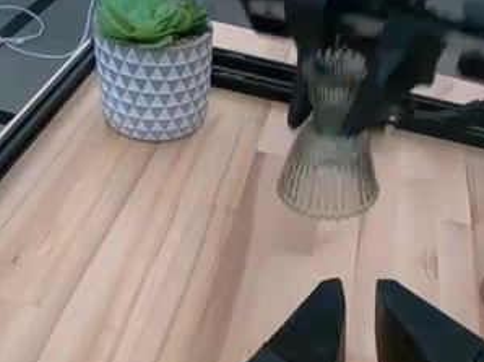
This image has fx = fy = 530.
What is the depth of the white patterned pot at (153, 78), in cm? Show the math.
Real size ~ 12.3 cm
Opposite edges: (101, 89), (210, 85)
Size in the image = sqrt((210 - 101)**2 + (89 - 85)**2) = 109 px
Depth = focal length * real size / size in the image = 530 * 12.3 / 109 = 59.8 cm
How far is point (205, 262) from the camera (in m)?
0.530
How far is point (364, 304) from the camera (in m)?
0.531
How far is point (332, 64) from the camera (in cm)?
31.0
